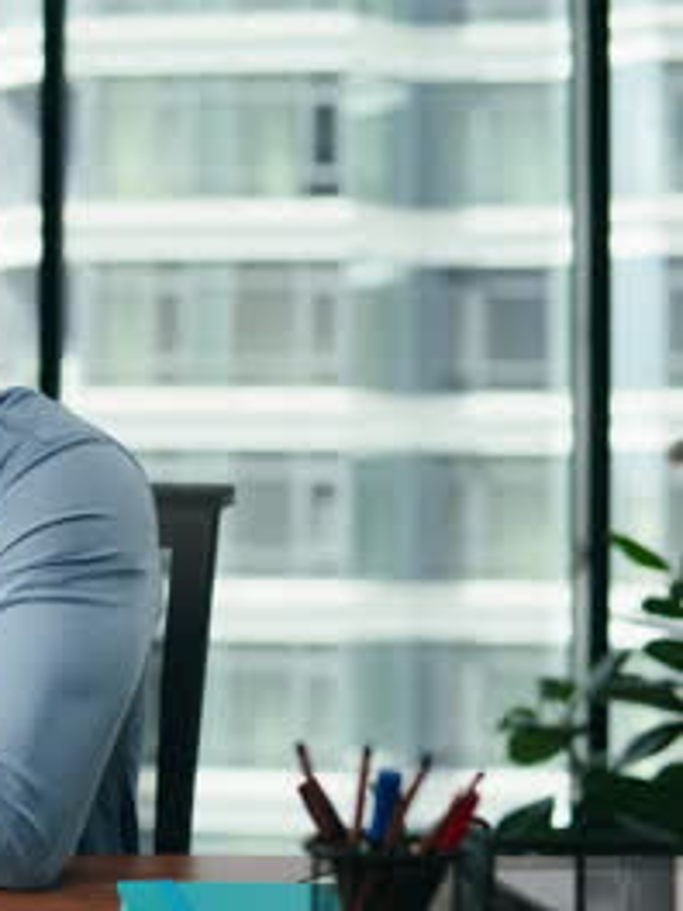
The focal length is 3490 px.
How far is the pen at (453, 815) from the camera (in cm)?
191.9
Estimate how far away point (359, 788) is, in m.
1.976
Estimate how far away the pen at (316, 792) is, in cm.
194.3
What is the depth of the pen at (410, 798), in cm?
193.0
